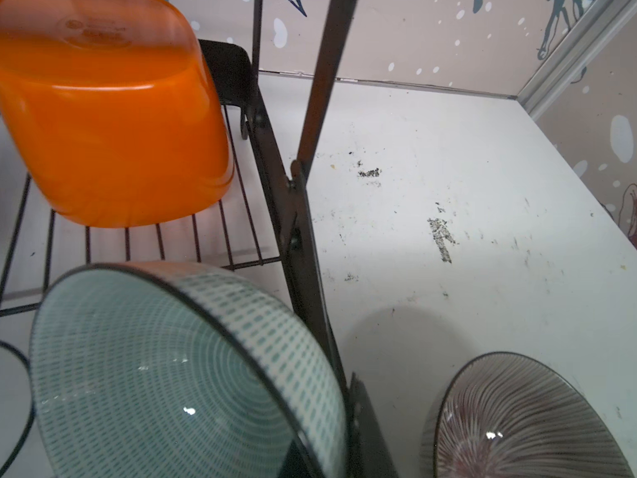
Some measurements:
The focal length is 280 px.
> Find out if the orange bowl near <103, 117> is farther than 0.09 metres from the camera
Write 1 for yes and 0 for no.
1
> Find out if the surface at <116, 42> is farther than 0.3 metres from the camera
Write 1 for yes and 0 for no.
0
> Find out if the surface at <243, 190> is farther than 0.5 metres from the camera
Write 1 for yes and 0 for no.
0
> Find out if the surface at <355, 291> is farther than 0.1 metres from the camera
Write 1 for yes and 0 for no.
1
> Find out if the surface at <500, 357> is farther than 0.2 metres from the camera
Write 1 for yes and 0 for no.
0
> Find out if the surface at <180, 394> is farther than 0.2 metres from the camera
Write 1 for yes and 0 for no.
0
